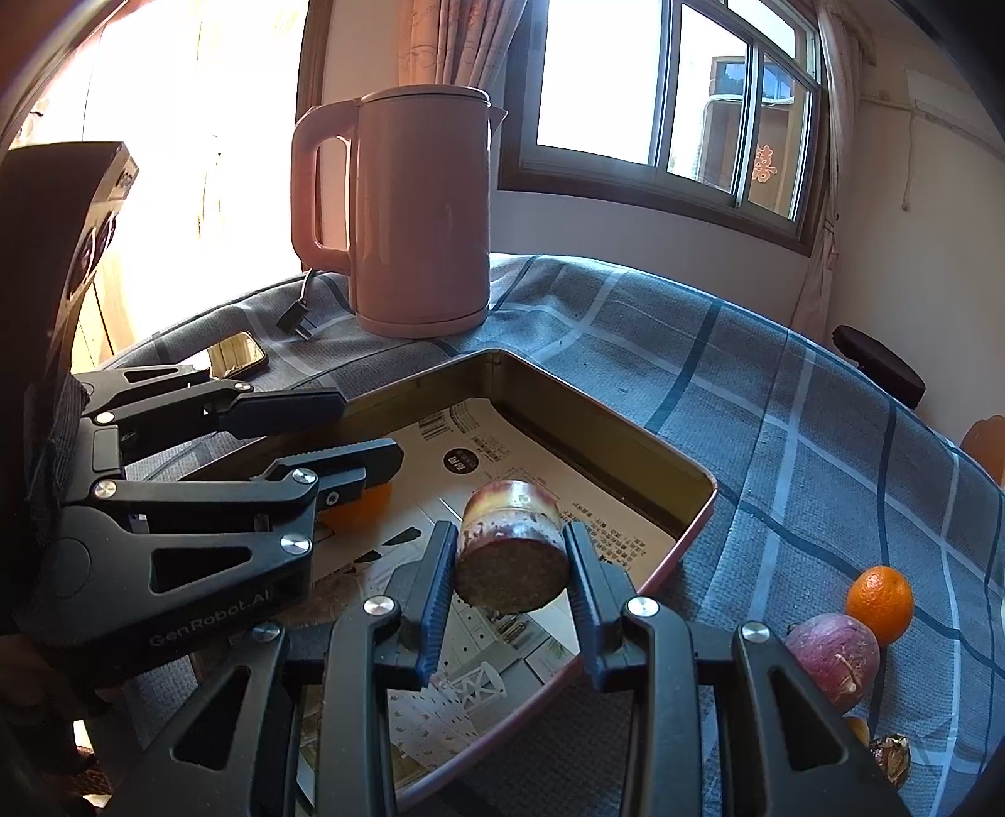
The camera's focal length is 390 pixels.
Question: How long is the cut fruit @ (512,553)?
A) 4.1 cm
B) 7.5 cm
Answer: A) 4.1 cm

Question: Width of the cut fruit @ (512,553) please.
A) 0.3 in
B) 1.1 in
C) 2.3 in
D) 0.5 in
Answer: B) 1.1 in

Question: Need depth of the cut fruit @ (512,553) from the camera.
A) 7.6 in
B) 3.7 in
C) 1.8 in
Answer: B) 3.7 in

